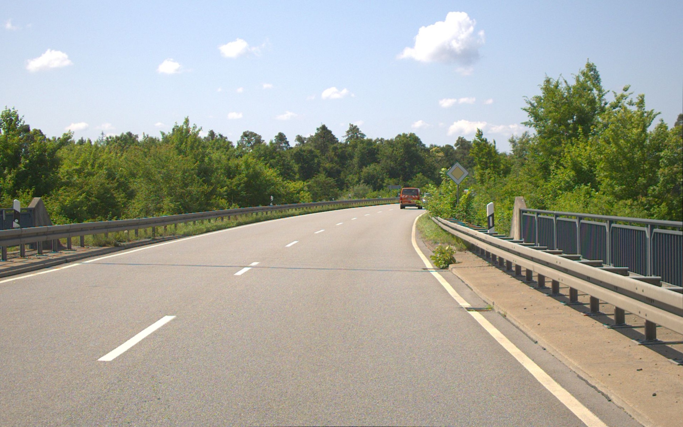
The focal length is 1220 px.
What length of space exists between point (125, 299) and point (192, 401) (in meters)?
8.54

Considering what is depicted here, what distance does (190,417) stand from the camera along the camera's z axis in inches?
327

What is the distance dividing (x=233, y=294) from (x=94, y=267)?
7418 mm

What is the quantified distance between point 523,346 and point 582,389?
2.77 metres

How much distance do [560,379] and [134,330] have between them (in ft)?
17.2

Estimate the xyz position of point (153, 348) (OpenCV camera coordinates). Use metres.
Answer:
(-1.83, 1.36, 12.01)

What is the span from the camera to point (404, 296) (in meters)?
18.5

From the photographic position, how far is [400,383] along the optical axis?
9829mm

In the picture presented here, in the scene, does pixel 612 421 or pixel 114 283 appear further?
pixel 114 283

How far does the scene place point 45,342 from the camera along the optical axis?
12.3m

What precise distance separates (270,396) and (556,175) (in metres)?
37.7

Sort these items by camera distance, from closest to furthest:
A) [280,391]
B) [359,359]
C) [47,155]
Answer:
[280,391] → [359,359] → [47,155]

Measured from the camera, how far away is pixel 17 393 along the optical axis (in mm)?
9088

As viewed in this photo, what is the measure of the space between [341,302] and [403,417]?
888 cm

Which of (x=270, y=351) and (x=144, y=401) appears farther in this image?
(x=270, y=351)

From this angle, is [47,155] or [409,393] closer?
[409,393]

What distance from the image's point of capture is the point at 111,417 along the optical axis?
27.2 feet

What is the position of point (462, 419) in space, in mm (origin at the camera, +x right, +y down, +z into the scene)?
(842, 1427, 8336)

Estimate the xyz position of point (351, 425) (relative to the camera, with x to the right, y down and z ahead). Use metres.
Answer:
(0.08, 1.43, 8.11)

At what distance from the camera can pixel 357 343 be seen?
12616 millimetres

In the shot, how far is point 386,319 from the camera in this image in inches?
594

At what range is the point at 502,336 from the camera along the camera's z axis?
13.2 meters

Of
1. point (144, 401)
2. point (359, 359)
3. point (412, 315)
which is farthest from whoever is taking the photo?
point (412, 315)
